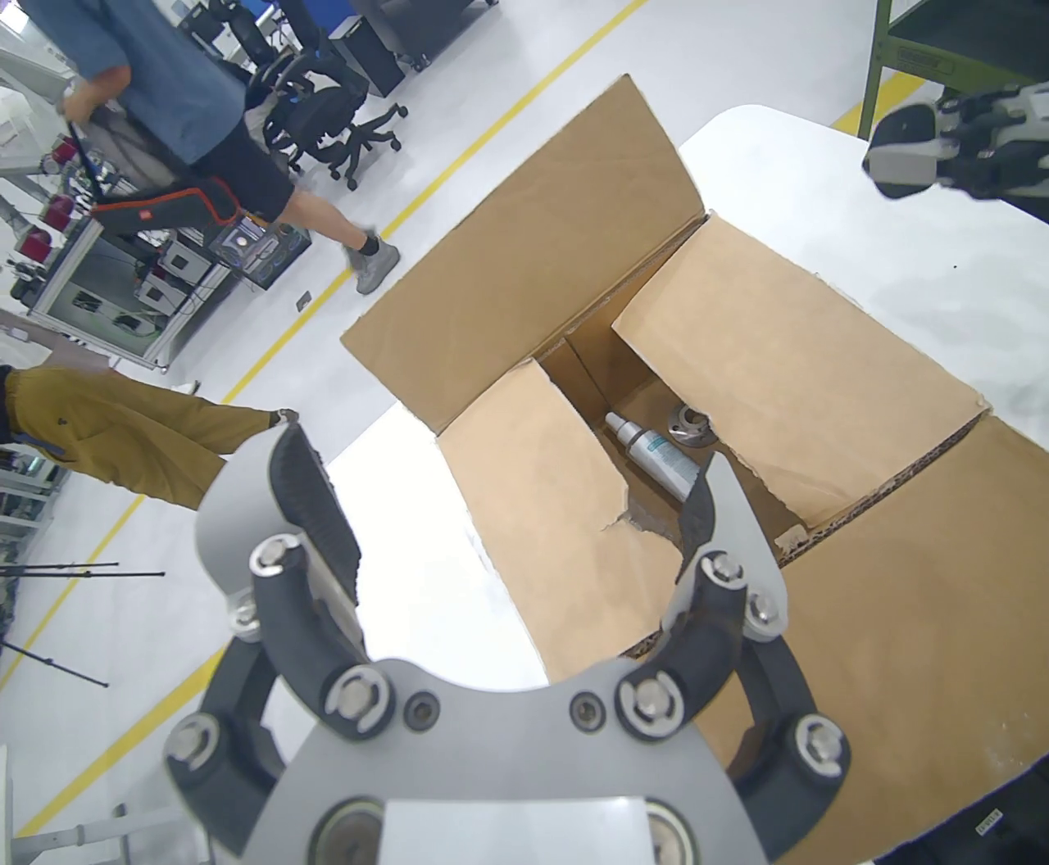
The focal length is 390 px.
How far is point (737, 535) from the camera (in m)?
0.091
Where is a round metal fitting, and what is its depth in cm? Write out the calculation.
Position in the image: (689, 423)
Edges: (670, 416), (714, 442)
Size in pixels = sqrt((714 - 670)^2 + (442 - 416)^2) = 51 px
True size: about 5.1 cm
Depth = focal length * true size / size in pixels = 390 * 5.1 / 51 = 39.0 cm
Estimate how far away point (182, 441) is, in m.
1.400
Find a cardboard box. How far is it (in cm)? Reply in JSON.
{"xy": [533, 237], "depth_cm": 31.4}
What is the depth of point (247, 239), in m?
2.372
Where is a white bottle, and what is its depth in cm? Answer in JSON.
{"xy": [656, 455], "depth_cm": 39.1}
